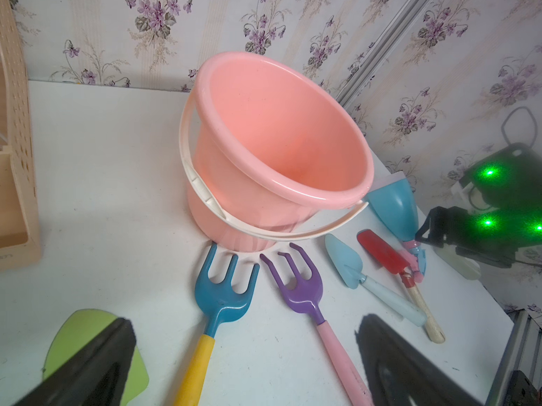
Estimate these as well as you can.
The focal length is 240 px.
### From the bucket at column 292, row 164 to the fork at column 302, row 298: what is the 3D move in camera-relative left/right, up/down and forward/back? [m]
0.003m right, 0.181m down, 0.056m back

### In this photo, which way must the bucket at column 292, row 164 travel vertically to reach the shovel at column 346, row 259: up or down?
Down

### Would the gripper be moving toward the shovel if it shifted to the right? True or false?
True

